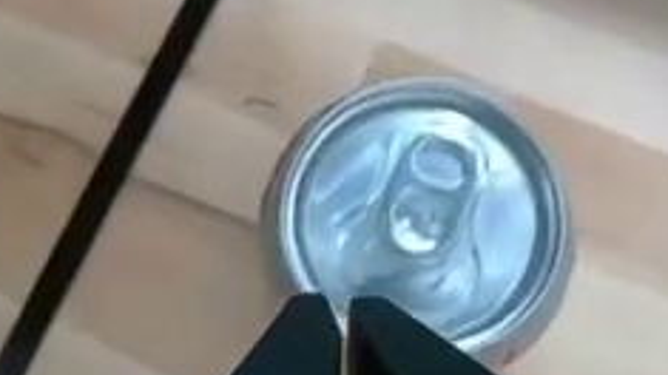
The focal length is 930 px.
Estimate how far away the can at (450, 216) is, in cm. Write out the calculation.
Actual size ≈ 5.9 cm
Endpoints: (280, 164), (576, 255)
Size in the image = √((576 - 280)² + (255 - 164)²) = 310 px
Distance from the camera = focal length × actual size / size in the image = 930 × 5.9 / 310 = 17.7 cm
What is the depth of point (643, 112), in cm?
29.9
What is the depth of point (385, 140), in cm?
18.1
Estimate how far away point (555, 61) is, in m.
0.306
